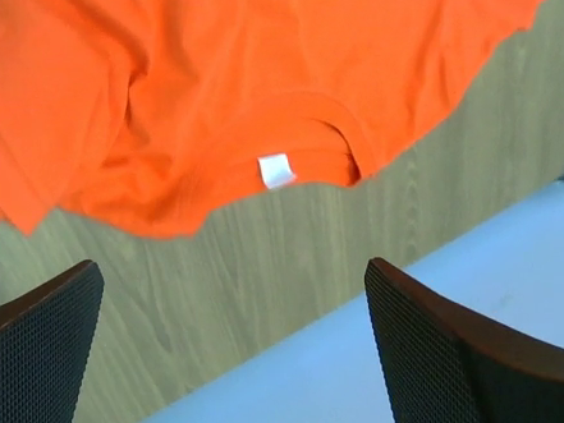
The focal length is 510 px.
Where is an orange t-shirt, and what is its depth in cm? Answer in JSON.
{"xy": [120, 47], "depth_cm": 30.0}
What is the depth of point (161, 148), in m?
0.336
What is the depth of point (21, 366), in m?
0.099
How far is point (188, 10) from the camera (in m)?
0.307
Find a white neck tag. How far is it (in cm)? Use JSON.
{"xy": [276, 171], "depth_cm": 41.3}
